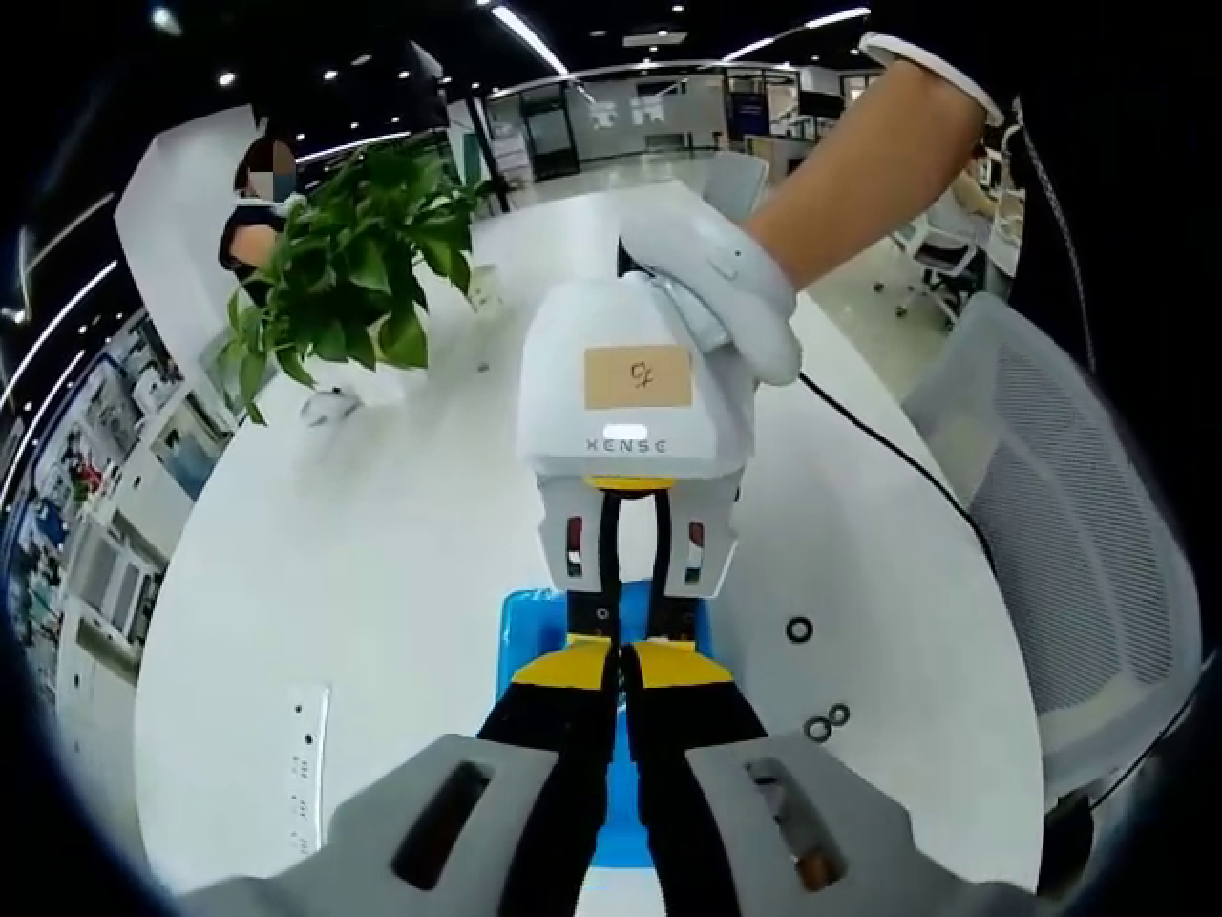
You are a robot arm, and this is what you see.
<question>For the potted plant at pixel (x=346, y=295) to be deleted by the crop, which half of the frame should be trimmed off, right or left?</question>
<answer>left</answer>
<question>To wedge a folded napkin into the gap between the tan sticker at pixel (x=625, y=377) and the potted plant at pixel (x=346, y=295), which side of the tan sticker at pixel (x=625, y=377) should it go against, from the camera's view: right or left?</question>
<answer>left</answer>
